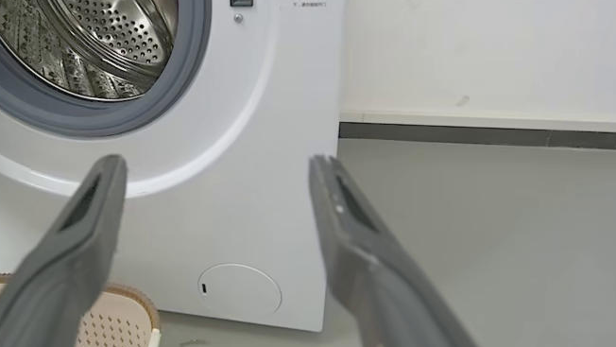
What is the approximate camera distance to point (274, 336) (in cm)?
69.5

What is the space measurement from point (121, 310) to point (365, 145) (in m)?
0.731

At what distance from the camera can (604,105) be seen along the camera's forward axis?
3.600ft

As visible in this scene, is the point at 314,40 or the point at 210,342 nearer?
the point at 314,40

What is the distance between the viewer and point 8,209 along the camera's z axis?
57.5 centimetres

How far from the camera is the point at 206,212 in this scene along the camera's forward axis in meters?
0.555

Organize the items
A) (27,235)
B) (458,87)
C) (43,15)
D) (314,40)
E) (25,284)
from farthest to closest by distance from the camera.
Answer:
1. (458,87)
2. (43,15)
3. (27,235)
4. (314,40)
5. (25,284)

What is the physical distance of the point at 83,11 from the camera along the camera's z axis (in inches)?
31.77

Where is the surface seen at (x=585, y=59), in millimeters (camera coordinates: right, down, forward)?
(547, -233, 1040)

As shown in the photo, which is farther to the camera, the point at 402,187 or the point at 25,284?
the point at 402,187

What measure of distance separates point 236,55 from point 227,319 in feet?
1.280

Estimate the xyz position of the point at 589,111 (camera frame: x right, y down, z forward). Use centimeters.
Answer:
(58.3, -13.5, 110.4)

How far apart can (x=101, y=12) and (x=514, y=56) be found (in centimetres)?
83.3

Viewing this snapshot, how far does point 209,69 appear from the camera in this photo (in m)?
0.472

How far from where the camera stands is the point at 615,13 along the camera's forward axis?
0.988 metres

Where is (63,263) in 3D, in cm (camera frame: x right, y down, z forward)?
(-4.2, 1.6, 7.5)

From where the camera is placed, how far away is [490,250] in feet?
2.869

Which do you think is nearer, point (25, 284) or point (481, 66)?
point (25, 284)

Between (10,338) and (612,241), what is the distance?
1.008m

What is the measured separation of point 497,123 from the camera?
111.6cm

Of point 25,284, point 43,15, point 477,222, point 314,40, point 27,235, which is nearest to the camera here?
point 25,284

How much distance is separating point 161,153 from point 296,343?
0.343m

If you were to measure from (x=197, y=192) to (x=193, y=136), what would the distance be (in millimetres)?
68
